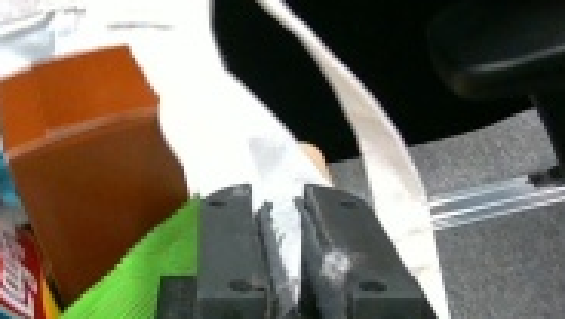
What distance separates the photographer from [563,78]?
341mm

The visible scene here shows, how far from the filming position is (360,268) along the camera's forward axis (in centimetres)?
8.6

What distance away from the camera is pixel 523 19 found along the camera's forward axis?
366 mm

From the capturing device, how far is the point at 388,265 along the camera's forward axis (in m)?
0.09

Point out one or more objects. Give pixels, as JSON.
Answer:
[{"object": "green packet", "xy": [112, 317]}, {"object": "brown box", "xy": [87, 161]}]

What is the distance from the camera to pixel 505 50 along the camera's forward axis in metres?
0.35

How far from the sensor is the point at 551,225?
112.8 centimetres

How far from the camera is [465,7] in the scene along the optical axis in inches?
15.65
